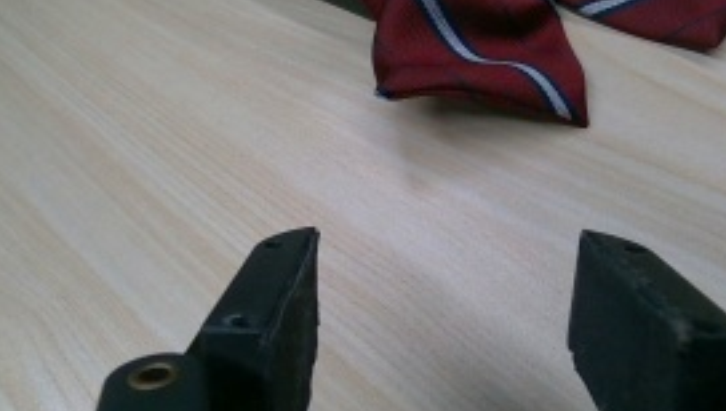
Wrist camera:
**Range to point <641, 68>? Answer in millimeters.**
170 millimeters

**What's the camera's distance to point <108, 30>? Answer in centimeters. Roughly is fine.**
24 centimeters

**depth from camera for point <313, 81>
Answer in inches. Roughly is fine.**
8 inches

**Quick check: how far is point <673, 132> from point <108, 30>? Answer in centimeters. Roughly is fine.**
21 centimeters

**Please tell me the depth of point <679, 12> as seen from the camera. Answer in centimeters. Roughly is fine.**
17 centimeters

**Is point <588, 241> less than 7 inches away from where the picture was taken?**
yep

